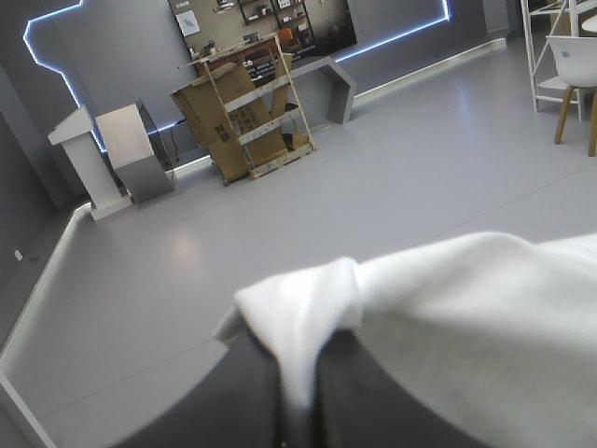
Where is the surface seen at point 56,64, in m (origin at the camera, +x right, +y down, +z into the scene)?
(-2.615, -1.498, 5.119)

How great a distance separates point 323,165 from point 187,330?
2.072 metres

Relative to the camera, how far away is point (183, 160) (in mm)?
5481

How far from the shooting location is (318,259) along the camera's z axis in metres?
2.726

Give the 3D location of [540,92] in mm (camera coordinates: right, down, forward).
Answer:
(1930, -851, 3659)

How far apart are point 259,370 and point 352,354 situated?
0.017 meters

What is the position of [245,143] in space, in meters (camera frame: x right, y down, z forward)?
(-0.459, -0.543, 4.324)

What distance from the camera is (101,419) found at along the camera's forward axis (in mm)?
2161

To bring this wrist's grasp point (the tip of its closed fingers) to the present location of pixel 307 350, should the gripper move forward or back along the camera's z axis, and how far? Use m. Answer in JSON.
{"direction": "back", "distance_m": 0.033}

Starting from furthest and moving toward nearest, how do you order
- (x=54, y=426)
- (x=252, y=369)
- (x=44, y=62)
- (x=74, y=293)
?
(x=44, y=62)
(x=74, y=293)
(x=54, y=426)
(x=252, y=369)

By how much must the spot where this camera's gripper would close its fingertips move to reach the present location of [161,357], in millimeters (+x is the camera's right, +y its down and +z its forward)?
(-697, 786, 2311)

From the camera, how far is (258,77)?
14.226 feet

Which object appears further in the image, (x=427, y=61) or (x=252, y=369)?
(x=427, y=61)

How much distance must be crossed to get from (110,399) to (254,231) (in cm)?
147.3

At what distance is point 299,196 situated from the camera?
12.120 ft

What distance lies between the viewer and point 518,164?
2.936 meters

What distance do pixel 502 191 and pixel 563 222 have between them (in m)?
0.487

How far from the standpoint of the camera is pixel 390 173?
348.3 centimetres

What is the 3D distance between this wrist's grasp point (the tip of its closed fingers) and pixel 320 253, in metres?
2.682

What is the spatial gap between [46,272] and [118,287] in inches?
48.17

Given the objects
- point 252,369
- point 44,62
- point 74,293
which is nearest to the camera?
point 252,369

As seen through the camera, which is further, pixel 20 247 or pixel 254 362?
pixel 20 247

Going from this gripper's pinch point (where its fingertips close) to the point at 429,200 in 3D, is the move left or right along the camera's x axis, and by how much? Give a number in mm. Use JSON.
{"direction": "right", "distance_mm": 845}

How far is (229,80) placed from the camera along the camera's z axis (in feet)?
13.544

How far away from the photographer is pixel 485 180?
289.9 cm

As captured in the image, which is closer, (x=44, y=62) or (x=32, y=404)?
(x=32, y=404)

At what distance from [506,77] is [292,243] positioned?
3.019 metres
